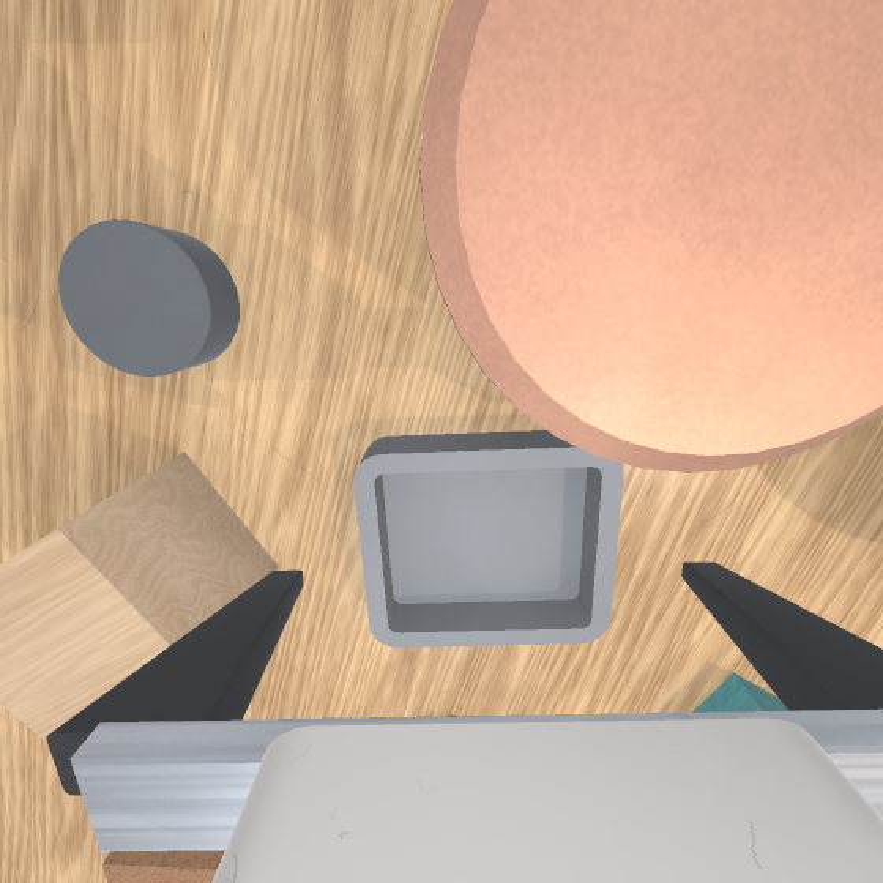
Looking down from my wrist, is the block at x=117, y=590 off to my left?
yep
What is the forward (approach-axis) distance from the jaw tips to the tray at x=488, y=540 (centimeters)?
7.2 cm
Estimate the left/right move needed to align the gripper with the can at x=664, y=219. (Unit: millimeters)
13 mm right
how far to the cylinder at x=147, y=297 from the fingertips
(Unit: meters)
0.130 m
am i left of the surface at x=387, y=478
nope
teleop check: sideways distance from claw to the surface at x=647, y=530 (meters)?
0.072 m right
